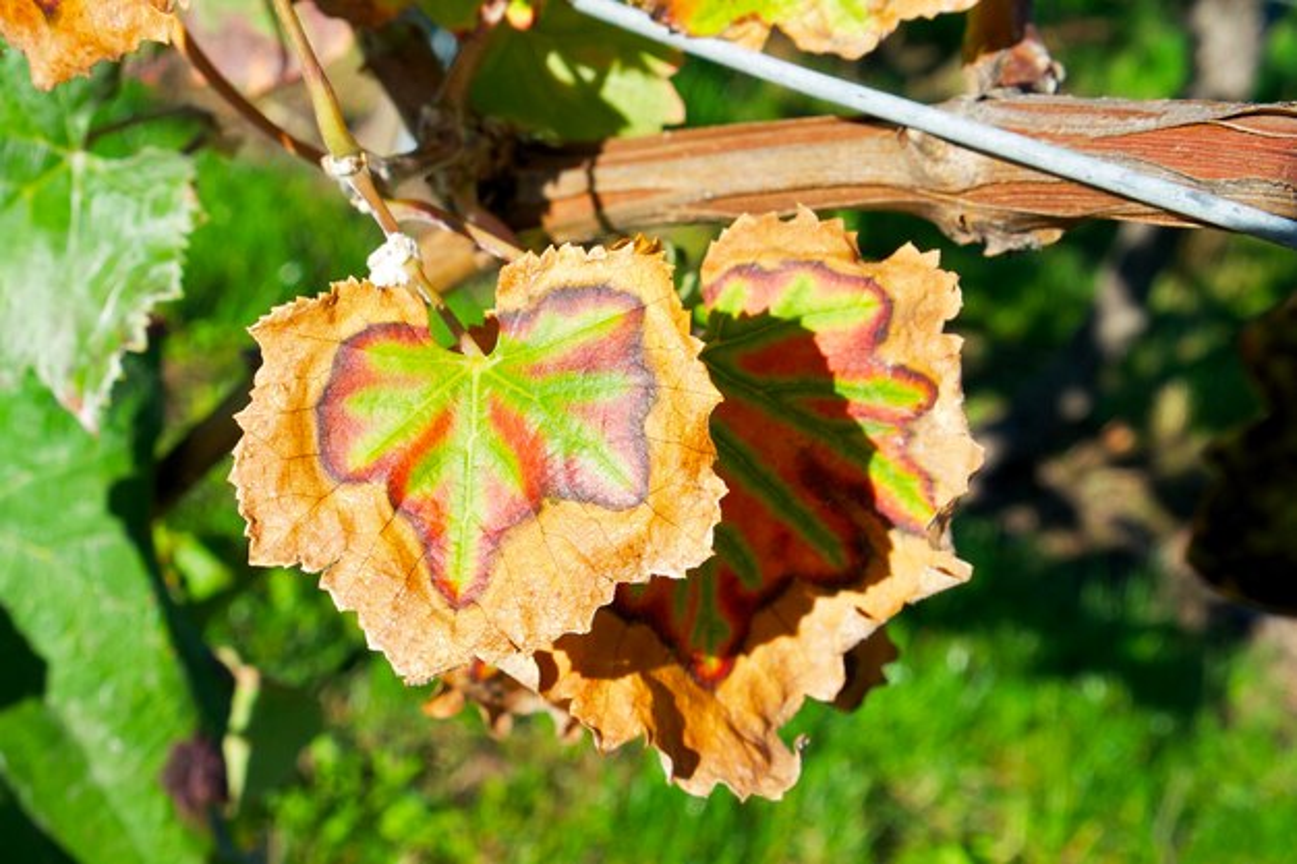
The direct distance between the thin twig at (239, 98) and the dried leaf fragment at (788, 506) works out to 13.4 cm.
